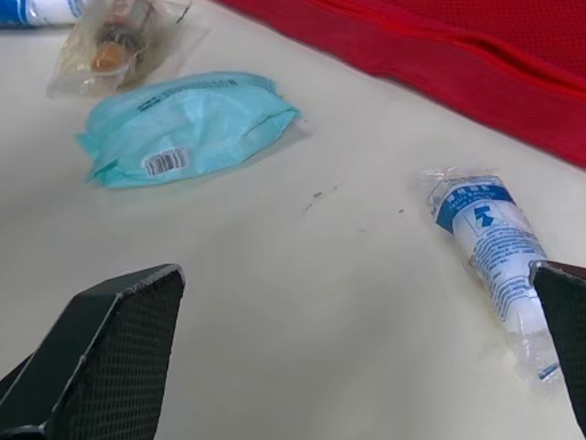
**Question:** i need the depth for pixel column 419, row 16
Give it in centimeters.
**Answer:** Looks like 32.5 cm.

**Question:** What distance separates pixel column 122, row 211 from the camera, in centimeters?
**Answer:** Pixel column 122, row 211 sits about 24.9 cm away.

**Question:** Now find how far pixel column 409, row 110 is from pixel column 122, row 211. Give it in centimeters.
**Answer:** Around 16.4 cm, point to point.

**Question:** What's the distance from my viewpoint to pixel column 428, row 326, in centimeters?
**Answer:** Around 20.2 cm.

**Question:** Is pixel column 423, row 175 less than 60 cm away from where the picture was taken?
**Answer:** yes

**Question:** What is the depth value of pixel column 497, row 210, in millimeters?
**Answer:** The camera is 205 mm from pixel column 497, row 210.

